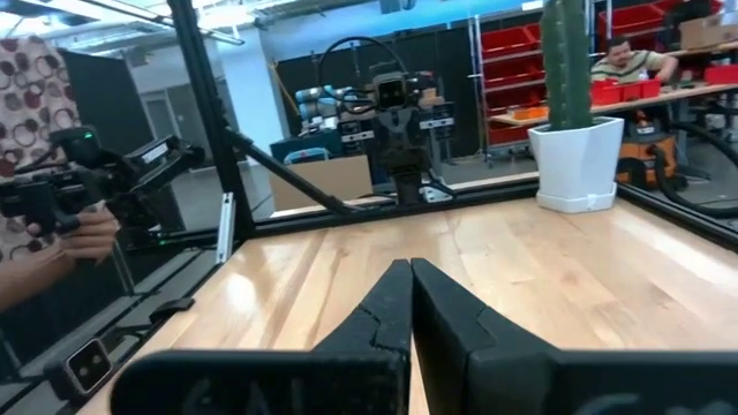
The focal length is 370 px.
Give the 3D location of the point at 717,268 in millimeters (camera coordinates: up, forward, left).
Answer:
(-64, 407, -384)

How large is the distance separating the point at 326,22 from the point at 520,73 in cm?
225.8

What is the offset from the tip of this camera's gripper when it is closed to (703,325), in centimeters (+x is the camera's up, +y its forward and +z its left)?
(-8.5, 22.1, -28.8)

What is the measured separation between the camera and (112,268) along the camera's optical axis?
2.352m

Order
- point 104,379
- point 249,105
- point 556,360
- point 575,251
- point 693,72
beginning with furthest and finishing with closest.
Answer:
1. point 249,105
2. point 693,72
3. point 575,251
4. point 104,379
5. point 556,360

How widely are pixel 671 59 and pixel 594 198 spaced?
3.375 meters

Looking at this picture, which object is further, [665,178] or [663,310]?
[665,178]

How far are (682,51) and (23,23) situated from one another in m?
6.009

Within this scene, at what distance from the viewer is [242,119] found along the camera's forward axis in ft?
15.031

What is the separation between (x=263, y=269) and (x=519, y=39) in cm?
411.9

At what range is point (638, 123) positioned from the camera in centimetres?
288.0

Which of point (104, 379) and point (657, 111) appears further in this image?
point (657, 111)

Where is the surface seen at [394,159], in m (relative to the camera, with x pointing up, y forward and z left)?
(0.098, 0.721, -0.046)

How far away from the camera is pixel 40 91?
199.5cm

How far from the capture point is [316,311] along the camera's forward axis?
47.0 cm

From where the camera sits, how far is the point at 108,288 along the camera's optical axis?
2.306 m

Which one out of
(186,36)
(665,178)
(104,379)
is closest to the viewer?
(104,379)

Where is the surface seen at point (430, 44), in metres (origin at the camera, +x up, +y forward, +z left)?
(1.794, 4.006, -0.646)

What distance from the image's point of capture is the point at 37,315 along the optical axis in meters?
1.872

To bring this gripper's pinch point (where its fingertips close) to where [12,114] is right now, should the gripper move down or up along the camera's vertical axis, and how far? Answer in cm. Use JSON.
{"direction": "up", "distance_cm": 49.0}

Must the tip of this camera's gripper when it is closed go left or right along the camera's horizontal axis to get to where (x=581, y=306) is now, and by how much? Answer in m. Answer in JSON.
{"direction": "right", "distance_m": 0.210}

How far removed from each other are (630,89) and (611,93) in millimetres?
129

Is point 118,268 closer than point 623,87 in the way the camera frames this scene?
Yes

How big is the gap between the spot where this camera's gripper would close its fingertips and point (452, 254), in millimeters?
462

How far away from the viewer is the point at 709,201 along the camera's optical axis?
2.590 m

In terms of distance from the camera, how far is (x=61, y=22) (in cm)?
365.3

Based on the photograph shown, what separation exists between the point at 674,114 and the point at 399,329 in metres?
3.952
